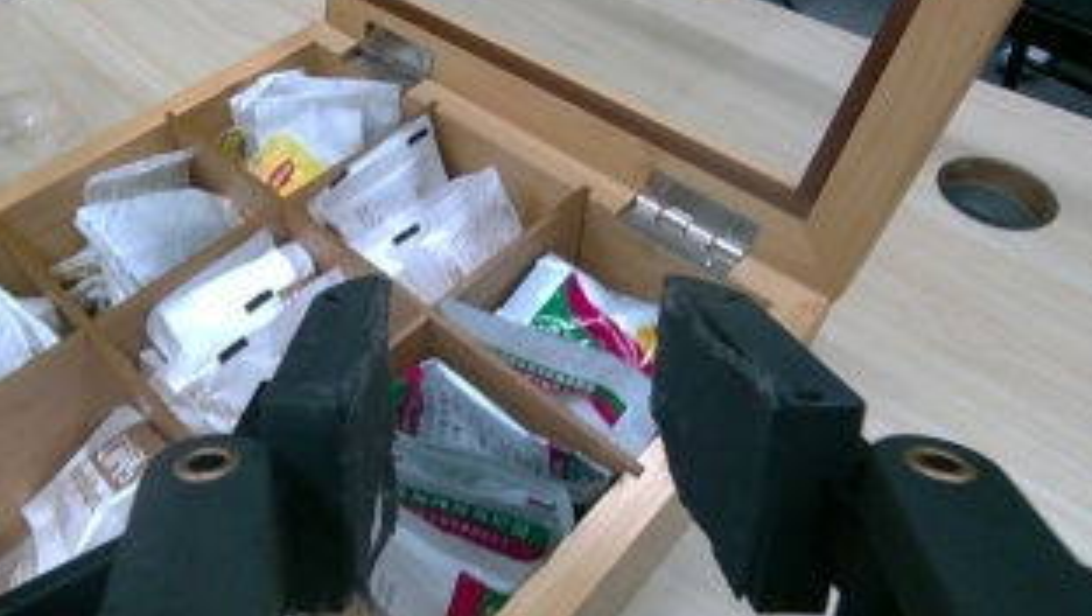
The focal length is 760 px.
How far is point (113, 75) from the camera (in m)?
0.43
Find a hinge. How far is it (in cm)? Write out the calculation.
Location: (684, 222)
Endpoints: (641, 194), (743, 255)
Apparent size = sqrt((743 - 641)^2 + (255 - 194)^2) = 119 px
True size ≈ 3.7 cm
Distance from the camera = focal length * true size / apparent size = 760 * 3.7 / 119 = 23.6 cm
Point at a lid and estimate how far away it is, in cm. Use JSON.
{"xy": [586, 36], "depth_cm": 25.2}
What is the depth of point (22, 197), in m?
0.25
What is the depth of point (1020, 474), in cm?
25.7
